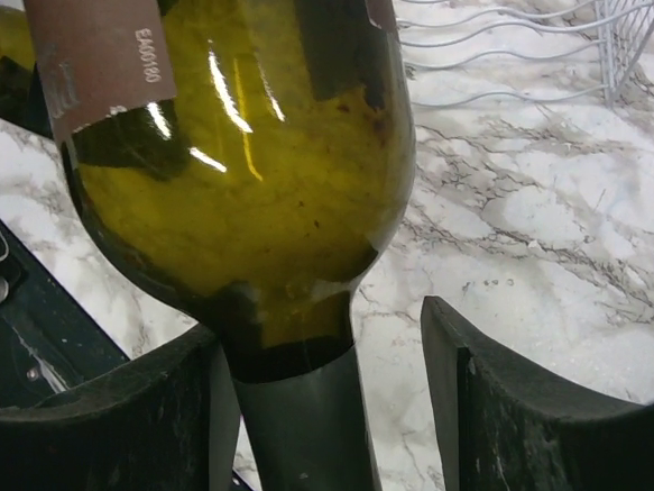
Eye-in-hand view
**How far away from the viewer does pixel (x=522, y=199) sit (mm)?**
404 mm.

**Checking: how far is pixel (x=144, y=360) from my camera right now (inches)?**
3.7 in.

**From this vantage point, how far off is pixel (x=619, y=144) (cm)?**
39.0 cm.

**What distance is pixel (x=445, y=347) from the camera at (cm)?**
10.6 cm.

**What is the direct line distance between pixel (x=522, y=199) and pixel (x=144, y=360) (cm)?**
37.4 cm.

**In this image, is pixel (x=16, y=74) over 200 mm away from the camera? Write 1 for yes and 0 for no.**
1

